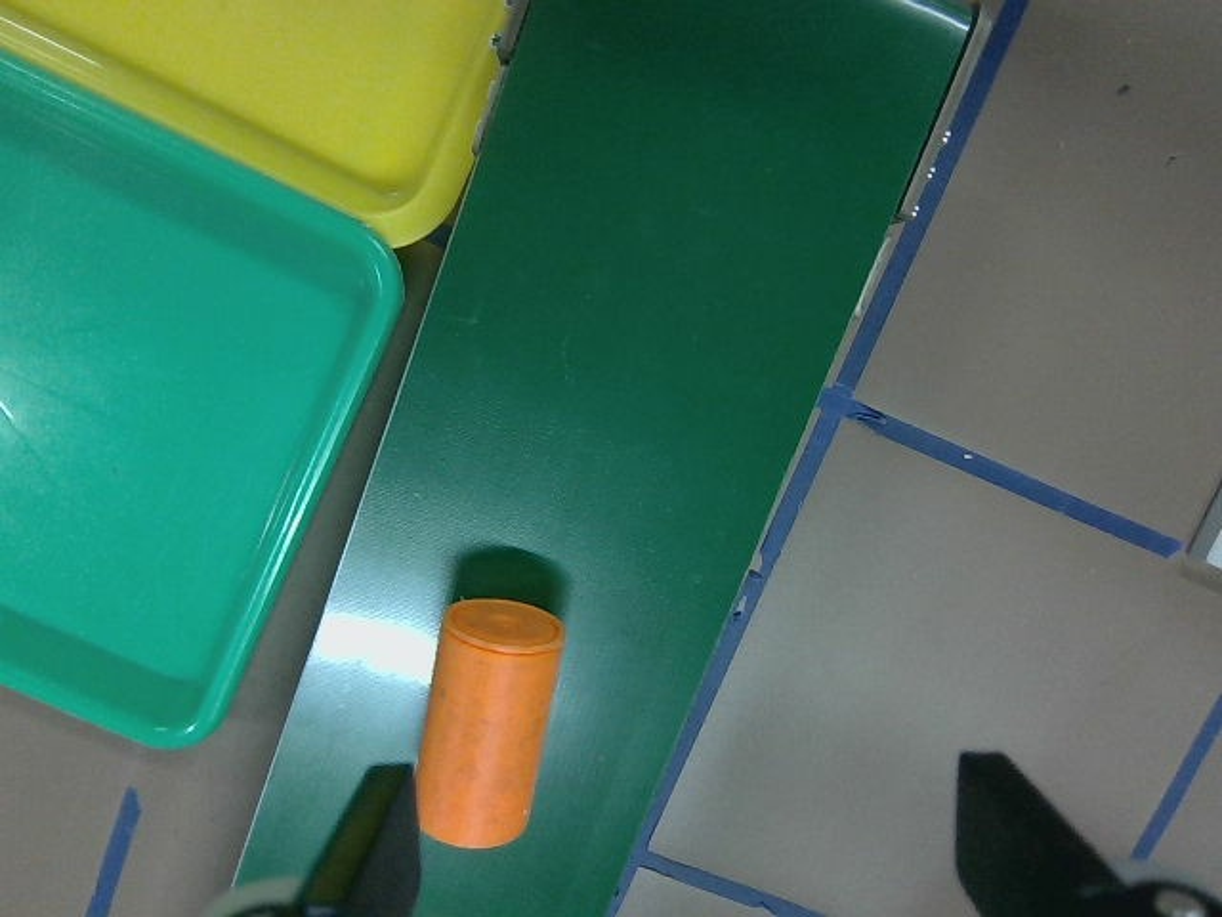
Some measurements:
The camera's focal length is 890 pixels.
The real width of the orange cylinder at (499, 648) is roughly four centimetres.
Judging from the image, the orange cylinder at (499, 648) is about nine centimetres long.
